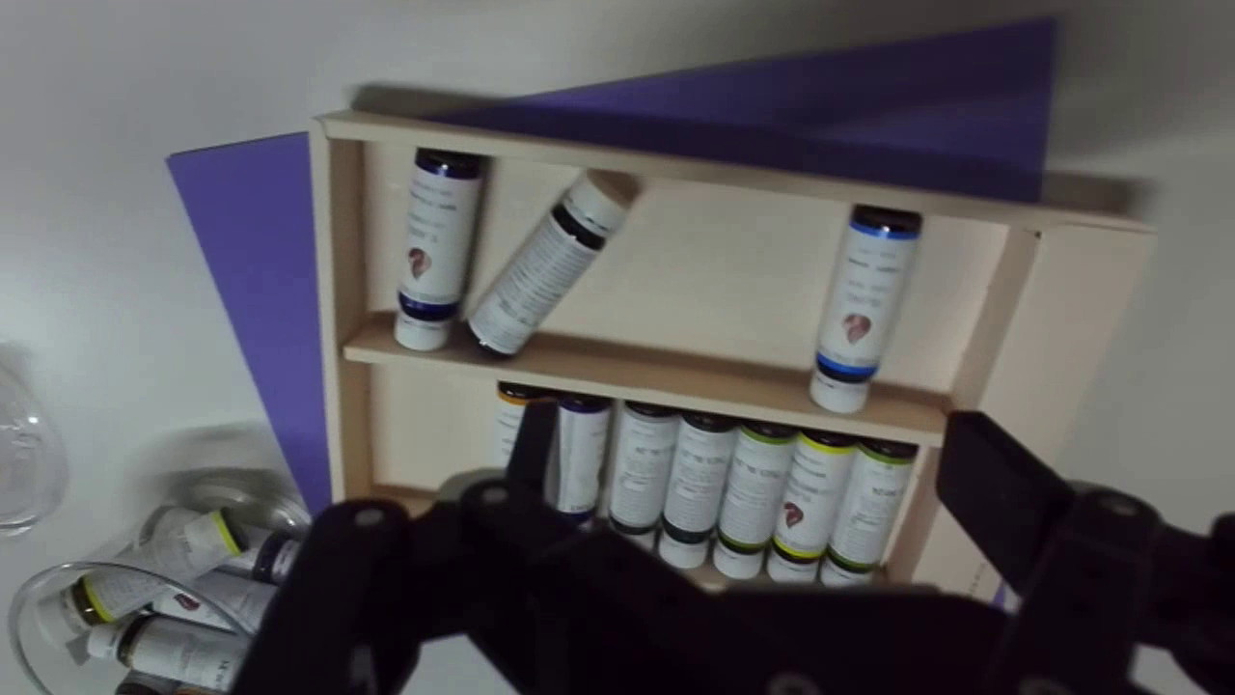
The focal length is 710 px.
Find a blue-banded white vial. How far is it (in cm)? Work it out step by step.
Location: (435, 254)
Edge pixels: (421, 349), (450, 152)
Apparent span = sqrt((450 - 421)^2 + (349 - 152)^2) = 199 px
True span: about 7.8 cm
Depth = focal length * true span / apparent span = 710 * 7.8 / 199 = 27.8 cm
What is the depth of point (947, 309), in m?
0.273
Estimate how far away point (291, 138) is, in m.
0.273
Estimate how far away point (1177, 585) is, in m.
0.113
